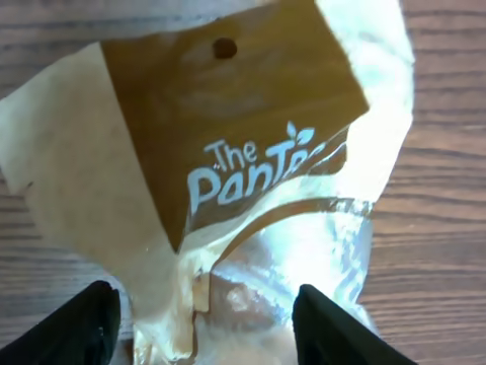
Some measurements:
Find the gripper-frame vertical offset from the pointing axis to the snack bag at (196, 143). Up 4.2cm.
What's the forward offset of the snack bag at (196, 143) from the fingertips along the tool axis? 1.6cm.
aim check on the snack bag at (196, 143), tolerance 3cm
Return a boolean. False
